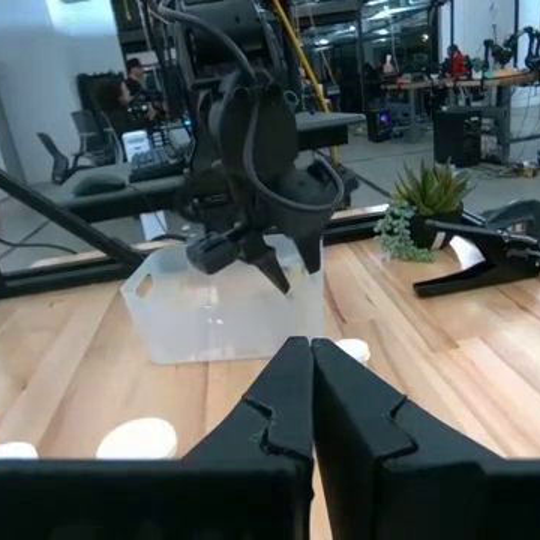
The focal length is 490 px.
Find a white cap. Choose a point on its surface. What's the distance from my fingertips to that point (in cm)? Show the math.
Where the fingertips would meet: pixel (315, 354), depth ≈ 10.9 cm
White cap: pixel (143, 440), depth ≈ 27.8 cm
Forward = object depth - fingertip depth = 27.8 - 10.9 = 16.9 cm
Right of the fingertips ≈ -8.2 cm
Down from the fingertips ≈ 7.8 cm
Total distance = sqrt(forward^2 + right^2 + down^2) = sqrt(16.9^2 + (-8.2)^2 + 7.8^2) = 20.3 cm
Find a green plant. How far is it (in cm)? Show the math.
Location: (432, 189)
Opposite edges: (396, 185), (466, 193)
Size in pixels = sqrt((466 - 396)^2 + (193 - 185)^2) = 70 px
Real size ≈ 9.1 cm
Depth = focal length * real size / size in pixels = 490 * 9.1 / 70 = 63.7 cm
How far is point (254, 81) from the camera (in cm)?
35.2
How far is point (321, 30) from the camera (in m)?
4.454
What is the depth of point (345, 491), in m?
0.075
